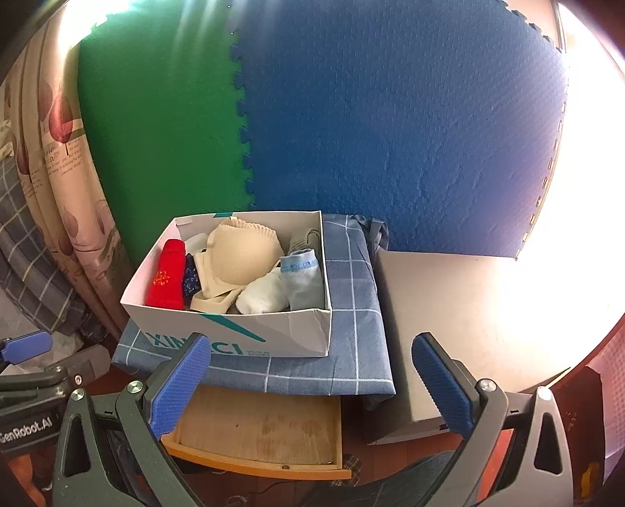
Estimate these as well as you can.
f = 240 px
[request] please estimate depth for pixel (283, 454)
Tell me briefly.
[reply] 38.5 centimetres.
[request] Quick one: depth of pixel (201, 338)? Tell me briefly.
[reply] About 10.0 centimetres from the camera.
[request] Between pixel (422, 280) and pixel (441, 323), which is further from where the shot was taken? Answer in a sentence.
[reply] The more distant is pixel (422, 280).
